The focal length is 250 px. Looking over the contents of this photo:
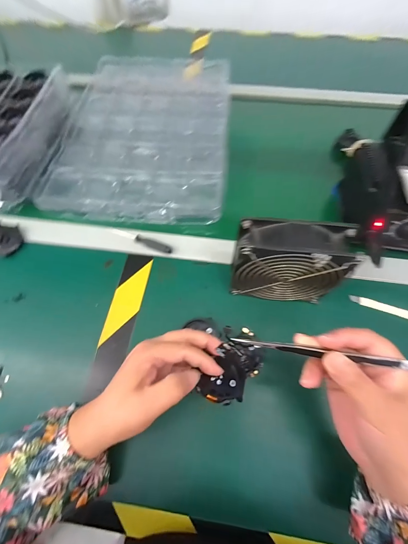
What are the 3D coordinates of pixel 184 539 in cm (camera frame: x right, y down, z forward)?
(-2.4, 33.7, 30.9)

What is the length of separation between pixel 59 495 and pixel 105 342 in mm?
147

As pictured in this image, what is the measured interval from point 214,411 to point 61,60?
3.285 feet

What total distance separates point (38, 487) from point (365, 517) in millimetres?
260

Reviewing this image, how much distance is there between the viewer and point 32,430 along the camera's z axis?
8.09 inches

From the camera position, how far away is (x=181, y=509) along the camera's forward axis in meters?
0.321

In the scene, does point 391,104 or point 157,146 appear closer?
point 391,104

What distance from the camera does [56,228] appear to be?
409 millimetres

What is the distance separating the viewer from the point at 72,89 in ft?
1.707

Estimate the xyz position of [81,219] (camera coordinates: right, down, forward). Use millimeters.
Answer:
(-209, -91, 420)

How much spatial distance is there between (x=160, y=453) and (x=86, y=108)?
2.147 feet

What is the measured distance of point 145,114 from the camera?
518 millimetres

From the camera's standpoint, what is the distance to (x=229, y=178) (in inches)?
25.78

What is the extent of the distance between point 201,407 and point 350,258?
11.78 inches

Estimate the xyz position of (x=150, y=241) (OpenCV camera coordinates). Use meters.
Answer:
(-0.080, -0.046, 0.370)

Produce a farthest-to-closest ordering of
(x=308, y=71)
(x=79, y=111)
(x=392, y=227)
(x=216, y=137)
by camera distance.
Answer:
(x=308, y=71) → (x=79, y=111) → (x=216, y=137) → (x=392, y=227)

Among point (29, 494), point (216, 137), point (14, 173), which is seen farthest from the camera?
point (216, 137)

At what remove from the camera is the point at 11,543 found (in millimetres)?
193

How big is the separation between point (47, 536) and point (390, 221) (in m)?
1.346

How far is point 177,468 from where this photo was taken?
340 millimetres

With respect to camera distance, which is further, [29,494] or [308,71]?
[308,71]

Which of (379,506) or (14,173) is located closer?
(379,506)

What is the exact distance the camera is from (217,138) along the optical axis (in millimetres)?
469
